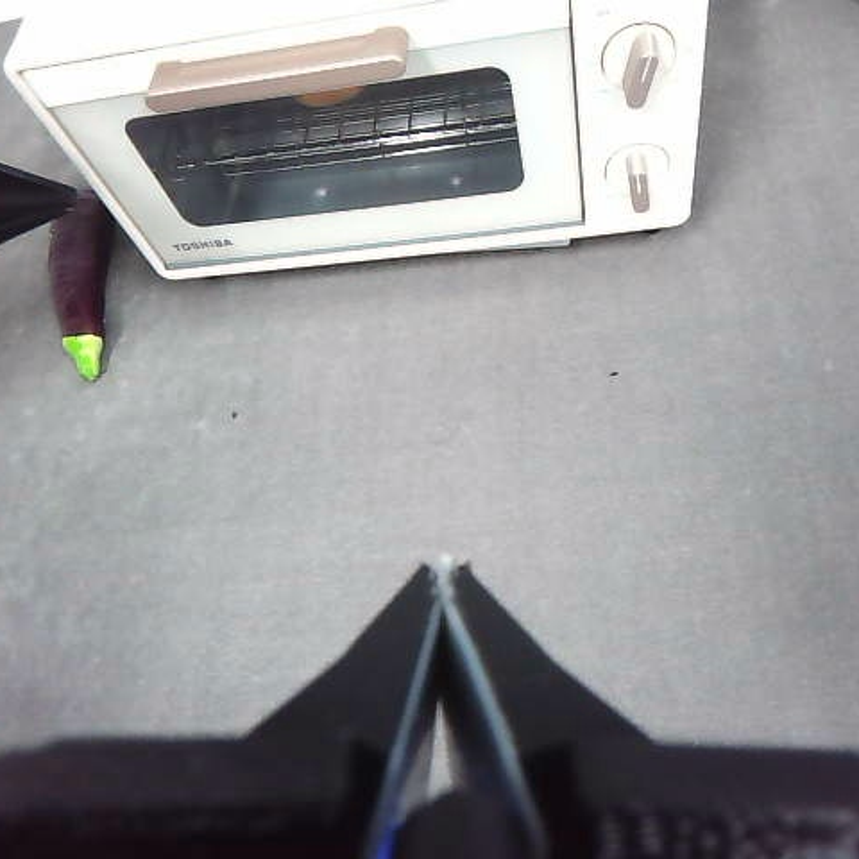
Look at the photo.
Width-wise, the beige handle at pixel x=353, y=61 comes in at 2.2 cm.
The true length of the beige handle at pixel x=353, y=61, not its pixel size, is 13.0 cm.
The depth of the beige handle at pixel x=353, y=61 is 38.6 cm.
